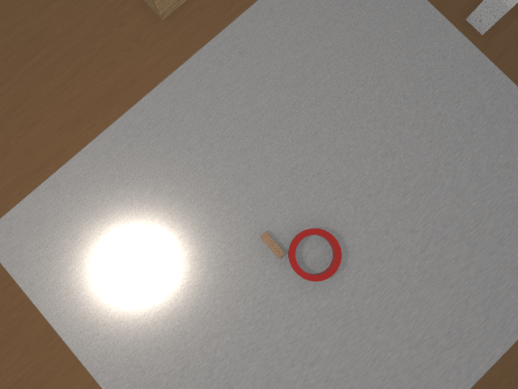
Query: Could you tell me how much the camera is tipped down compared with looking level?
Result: 83°
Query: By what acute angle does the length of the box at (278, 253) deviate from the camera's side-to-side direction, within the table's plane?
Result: 49°
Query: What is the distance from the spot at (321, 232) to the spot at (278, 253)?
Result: 0.09 metres
